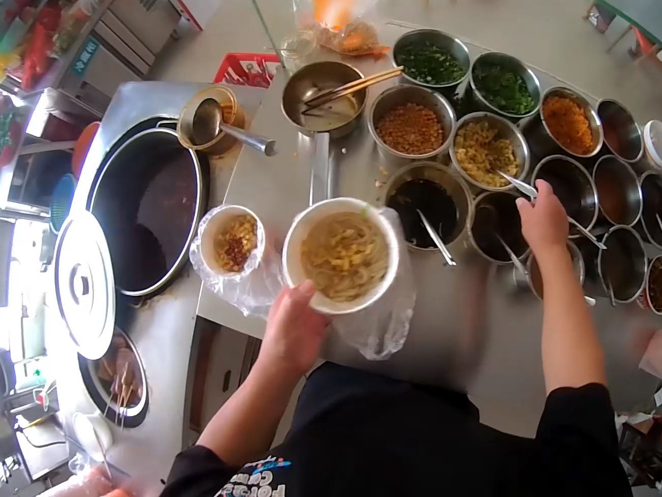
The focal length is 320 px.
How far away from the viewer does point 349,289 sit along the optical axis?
0.380 metres

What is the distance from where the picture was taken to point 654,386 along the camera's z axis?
0.423 m

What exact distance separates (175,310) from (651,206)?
1164 mm

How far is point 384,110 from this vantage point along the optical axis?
57.1 cm

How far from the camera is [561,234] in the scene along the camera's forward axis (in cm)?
36.1

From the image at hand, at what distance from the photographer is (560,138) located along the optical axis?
525 millimetres

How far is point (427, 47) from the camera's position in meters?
0.542

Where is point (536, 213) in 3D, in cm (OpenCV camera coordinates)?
(29.5, -5.5, 38.6)

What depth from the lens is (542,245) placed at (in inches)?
14.41

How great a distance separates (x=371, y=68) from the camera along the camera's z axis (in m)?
0.645

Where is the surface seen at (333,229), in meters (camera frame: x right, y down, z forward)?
(0.003, -0.023, 0.380)

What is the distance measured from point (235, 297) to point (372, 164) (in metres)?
0.387

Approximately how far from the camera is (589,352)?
0.905 feet

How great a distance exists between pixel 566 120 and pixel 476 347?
0.586 meters

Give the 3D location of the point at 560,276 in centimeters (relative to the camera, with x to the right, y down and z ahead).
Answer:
(30.1, 3.5, 33.4)

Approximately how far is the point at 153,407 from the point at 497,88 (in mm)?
1109

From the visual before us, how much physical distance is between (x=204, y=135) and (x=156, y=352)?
0.521m

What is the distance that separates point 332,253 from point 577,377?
13.70 inches
